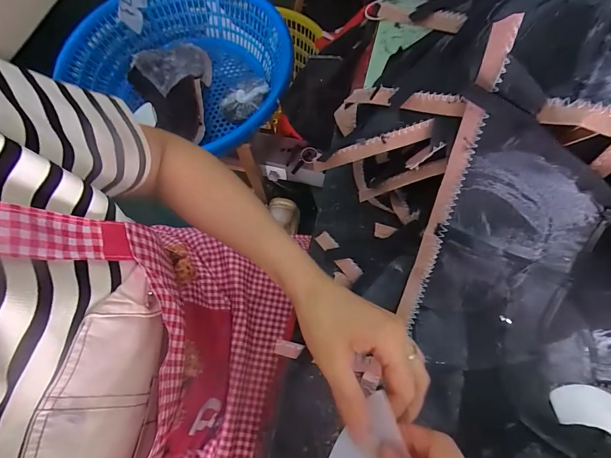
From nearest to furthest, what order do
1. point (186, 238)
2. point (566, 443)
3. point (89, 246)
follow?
1. point (89, 246)
2. point (566, 443)
3. point (186, 238)

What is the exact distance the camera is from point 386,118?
31.8 cm

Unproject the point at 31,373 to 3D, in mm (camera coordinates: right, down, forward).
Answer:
(-149, 79, 177)

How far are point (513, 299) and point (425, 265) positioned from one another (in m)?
0.081

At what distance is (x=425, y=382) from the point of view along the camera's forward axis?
0.248 meters

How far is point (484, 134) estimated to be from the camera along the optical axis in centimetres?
25.9

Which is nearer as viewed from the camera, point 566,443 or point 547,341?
point 566,443

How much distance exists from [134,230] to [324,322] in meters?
0.160

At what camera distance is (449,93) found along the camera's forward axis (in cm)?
27.0

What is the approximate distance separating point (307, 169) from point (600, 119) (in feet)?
2.619

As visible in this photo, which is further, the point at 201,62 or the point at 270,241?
the point at 201,62

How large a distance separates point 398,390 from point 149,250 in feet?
0.702

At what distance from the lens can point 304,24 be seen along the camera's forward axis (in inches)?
41.63

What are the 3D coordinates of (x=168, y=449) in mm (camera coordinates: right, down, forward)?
(-150, 241, 357)

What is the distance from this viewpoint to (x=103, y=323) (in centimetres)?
21.0

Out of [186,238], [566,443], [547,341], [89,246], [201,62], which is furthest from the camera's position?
[201,62]

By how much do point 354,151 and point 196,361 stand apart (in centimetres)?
29.6

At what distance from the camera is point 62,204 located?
0.210 m

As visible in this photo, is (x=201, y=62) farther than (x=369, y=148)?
Yes

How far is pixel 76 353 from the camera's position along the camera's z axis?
0.644 ft

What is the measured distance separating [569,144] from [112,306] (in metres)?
0.340

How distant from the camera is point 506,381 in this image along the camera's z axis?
0.290m

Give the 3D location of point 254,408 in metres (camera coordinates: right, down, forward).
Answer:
(-0.066, 0.232, 0.422)
